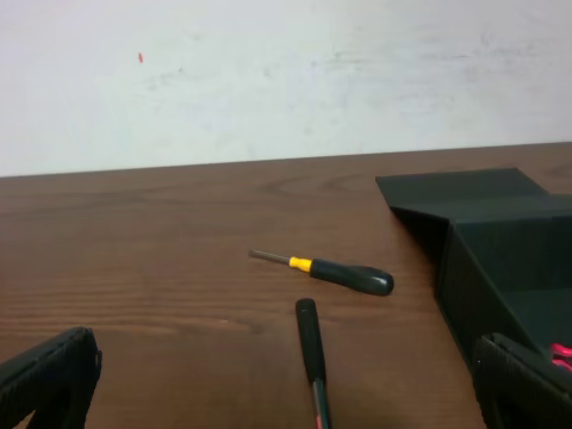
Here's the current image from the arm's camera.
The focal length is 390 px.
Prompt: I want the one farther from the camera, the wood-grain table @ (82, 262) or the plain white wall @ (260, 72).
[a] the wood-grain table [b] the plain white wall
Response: [b] the plain white wall

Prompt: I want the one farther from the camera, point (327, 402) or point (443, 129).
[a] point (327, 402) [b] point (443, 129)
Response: [b] point (443, 129)

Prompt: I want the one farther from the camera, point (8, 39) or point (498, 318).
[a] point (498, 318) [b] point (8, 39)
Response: [b] point (8, 39)

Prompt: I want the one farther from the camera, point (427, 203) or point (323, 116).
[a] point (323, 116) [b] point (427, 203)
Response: [a] point (323, 116)

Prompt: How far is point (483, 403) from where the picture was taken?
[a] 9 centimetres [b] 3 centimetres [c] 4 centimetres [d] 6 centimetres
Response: [a] 9 centimetres

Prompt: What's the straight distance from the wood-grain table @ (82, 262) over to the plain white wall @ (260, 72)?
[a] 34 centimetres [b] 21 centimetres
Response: [a] 34 centimetres

